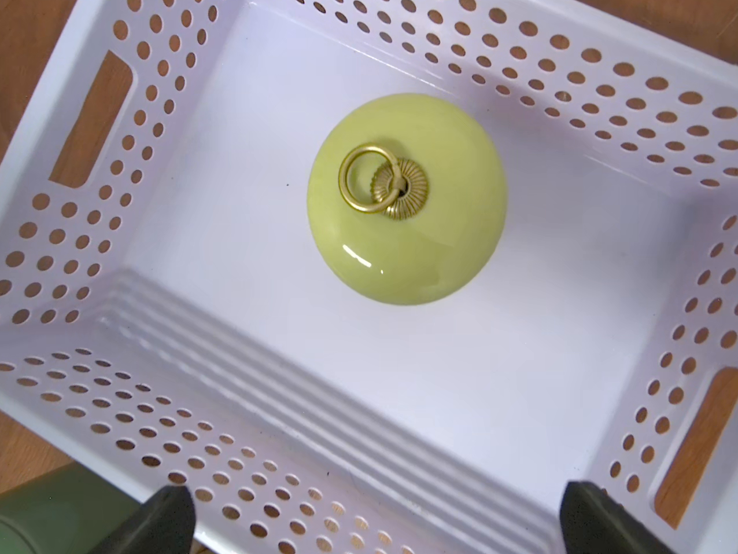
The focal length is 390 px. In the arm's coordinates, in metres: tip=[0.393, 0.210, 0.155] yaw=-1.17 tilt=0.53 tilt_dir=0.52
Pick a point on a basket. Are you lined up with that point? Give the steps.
Basket: at (372, 439)
Spot straight below the gripper: (399, 394)
Error right in the picture ≈ -0.016 m
Error up in the picture ≈ -0.025 m
Picture right, in the arm's axes = (cos(yaw), sin(yaw)) = (cos(-1.17), sin(-1.17)) = (0.390, -0.921)
Picture up, in the arm's axes = (-sin(yaw), cos(yaw)) = (0.921, 0.390)
Move = error right × picture right + error up × picture up = -0.016 × (0.390, -0.921) + (-0.025) × (0.921, 0.390) = (-0.029, 0.005) m
New position = tip + move = (0.393, 0.210) + (-0.029, 0.005) = (0.364, 0.215) m
Distance to move = √((-0.029)² + 0.005²) = 0.029 m
Lined up (within 0.02 m)? 0.029 ≥ 0.02, so no
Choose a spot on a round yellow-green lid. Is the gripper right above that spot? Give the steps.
Round yellow-green lid: at (407, 253)
Spot straight below the gripper: (399, 394)
Error right in the picture ≈ 0.005 m
Error up in the picture ≈ 0.066 m
Picture right, in the arm's axes = (cos(yaw), sin(yaw)) = (cos(-1.17), sin(-1.17)) = (0.390, -0.921)
Picture up, in the arm's axes = (-sin(yaw), cos(yaw)) = (0.921, 0.390)
Move = error right × picture right + error up × picture up = 0.005 × (0.390, -0.921) + 0.066 × (0.921, 0.390) = (0.063, 0.021) m
New position = tip + move = (0.393, 0.210) + (0.063, 0.021) = (0.456, 0.231) m
Distance to move = √(0.063² + 0.021²) = 0.066 m
Lined up (within 0.02 m)? 0.066 ≥ 0.02, so no
